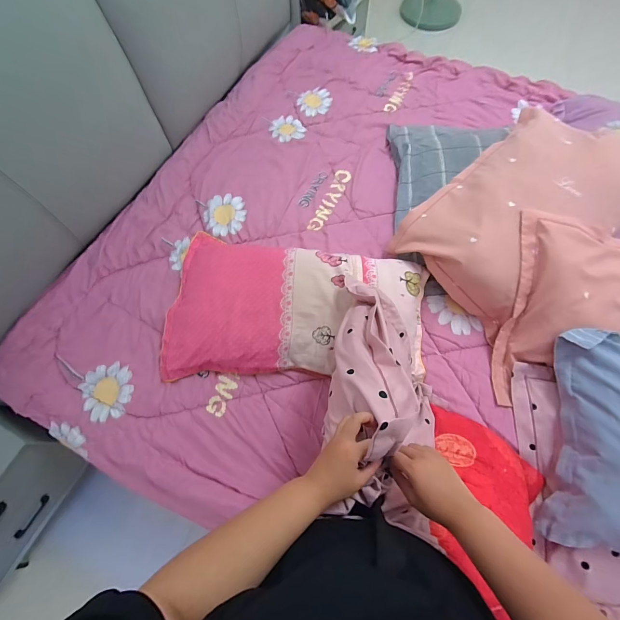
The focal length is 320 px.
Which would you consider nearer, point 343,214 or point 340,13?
point 343,214

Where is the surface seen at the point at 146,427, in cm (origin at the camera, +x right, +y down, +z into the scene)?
(-39.2, 28.2, 76.7)

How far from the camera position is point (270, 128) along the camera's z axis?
1.118m

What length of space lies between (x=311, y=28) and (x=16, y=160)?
1.249m

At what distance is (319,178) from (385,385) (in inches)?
30.30

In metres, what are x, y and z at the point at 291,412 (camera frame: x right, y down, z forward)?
(-0.046, 0.251, 0.784)

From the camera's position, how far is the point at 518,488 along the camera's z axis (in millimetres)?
612

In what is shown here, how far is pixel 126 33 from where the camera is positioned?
0.823 m

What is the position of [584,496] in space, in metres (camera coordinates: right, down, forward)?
(0.523, 0.355, 0.610)

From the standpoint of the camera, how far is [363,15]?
161.0cm

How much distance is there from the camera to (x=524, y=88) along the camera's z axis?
3.806 feet

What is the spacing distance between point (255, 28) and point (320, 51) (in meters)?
0.259

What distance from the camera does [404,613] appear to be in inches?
11.33

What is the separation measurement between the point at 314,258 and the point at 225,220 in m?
0.345

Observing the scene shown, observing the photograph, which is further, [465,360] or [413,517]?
[465,360]

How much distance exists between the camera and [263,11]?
1.223 metres

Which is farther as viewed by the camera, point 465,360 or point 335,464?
point 465,360

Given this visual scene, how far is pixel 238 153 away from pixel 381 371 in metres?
0.893

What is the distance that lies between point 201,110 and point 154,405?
3.252ft

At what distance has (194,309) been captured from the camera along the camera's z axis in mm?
793

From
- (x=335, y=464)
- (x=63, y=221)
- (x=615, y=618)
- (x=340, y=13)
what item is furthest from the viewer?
(x=340, y=13)

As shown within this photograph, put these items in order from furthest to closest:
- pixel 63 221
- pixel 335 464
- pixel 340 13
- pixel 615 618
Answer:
pixel 340 13
pixel 63 221
pixel 615 618
pixel 335 464

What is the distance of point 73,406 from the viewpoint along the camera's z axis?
0.794 m
